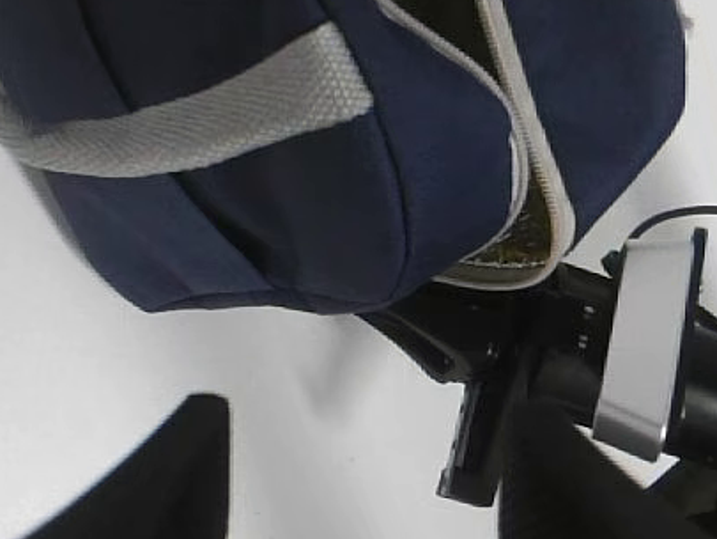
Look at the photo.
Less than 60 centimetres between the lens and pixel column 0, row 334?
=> yes
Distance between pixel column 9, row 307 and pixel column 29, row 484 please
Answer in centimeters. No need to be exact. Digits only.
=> 7
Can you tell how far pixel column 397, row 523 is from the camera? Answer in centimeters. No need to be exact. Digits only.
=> 45
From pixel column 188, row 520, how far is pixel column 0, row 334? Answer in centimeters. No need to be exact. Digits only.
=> 29
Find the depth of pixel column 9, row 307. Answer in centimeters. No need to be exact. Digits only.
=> 36
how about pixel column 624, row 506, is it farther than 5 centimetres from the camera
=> yes
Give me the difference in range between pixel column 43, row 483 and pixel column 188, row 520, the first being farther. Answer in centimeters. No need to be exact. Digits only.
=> 27
